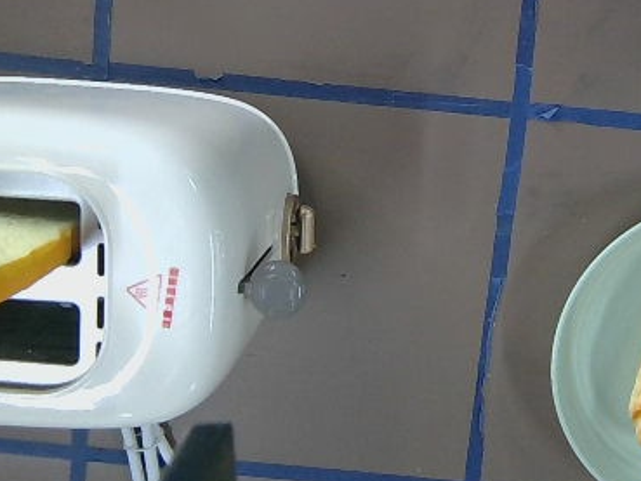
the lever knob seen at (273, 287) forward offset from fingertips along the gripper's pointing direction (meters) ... 0.174
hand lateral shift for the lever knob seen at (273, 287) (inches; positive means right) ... -2.8
